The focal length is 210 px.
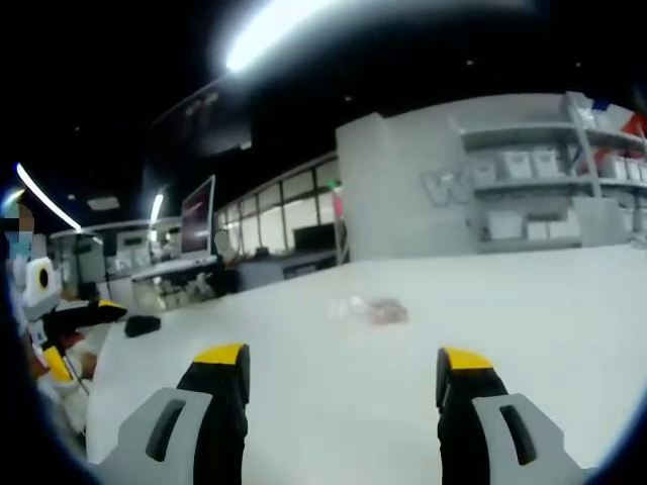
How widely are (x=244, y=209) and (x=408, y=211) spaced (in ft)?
13.786

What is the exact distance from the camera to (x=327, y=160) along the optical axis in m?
3.703

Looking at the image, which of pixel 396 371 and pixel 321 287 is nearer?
pixel 396 371

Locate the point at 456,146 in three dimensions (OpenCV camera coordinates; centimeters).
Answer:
(149.5, -131.5, 215.8)

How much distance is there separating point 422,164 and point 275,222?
3258 mm

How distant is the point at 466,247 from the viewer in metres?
2.201

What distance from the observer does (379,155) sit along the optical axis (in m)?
2.640

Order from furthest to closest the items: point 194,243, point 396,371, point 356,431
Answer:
point 194,243
point 396,371
point 356,431

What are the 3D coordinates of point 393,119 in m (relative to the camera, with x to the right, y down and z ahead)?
(0.799, -1.850, 2.548)

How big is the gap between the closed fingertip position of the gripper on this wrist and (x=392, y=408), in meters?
0.083

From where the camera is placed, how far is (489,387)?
2.41 inches

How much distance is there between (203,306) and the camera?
515 mm

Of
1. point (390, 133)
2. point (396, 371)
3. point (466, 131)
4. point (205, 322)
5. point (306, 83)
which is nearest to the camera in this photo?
point (396, 371)

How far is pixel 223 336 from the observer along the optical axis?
1.026 ft

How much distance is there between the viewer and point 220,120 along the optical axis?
505mm

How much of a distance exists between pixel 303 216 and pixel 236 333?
3915 mm

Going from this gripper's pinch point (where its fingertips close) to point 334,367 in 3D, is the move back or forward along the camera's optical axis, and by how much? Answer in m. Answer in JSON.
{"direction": "forward", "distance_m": 0.089}

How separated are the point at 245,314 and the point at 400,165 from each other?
8.889 ft

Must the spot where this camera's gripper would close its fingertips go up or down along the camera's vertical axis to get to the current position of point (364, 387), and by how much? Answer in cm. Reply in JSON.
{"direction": "down", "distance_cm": 7.5}

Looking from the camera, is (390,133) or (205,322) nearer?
(205,322)

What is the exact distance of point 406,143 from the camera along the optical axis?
2503mm

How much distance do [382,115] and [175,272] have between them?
3110mm

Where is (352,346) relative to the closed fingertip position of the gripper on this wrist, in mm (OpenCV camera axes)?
(9, 71, 137)

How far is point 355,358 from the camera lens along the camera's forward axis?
232 mm

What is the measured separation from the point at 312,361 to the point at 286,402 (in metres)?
0.080

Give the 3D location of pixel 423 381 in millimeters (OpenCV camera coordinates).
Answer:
(82, 125, 166)

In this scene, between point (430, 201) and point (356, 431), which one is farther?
point (430, 201)
